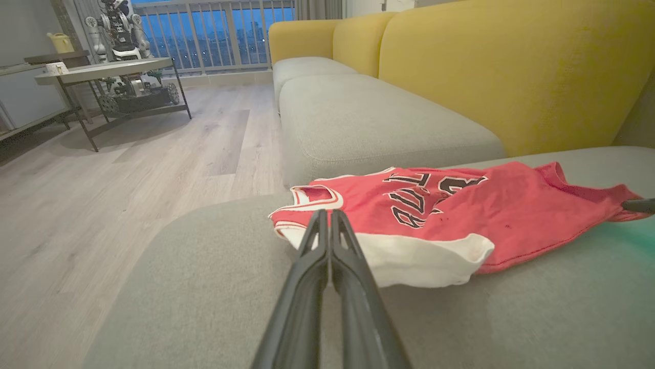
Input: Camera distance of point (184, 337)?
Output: 8.7 in.
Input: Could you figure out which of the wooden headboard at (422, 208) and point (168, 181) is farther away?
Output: I can't tell, because I don't see any wooden headboard.
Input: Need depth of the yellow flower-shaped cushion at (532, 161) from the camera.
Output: I don't see any yellow flower-shaped cushion in this image.
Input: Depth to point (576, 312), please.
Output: 8.1 in.
